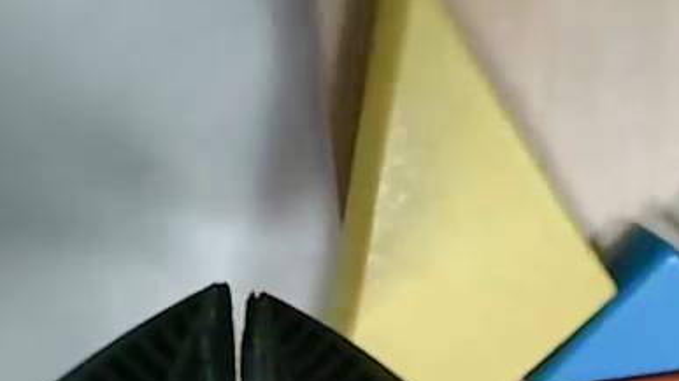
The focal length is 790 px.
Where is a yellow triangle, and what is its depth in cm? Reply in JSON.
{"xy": [450, 234], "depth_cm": 12.9}
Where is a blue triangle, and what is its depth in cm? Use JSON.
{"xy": [662, 318], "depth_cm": 13.4}
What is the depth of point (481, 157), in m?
0.125
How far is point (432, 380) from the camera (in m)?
0.138
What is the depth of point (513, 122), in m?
0.127
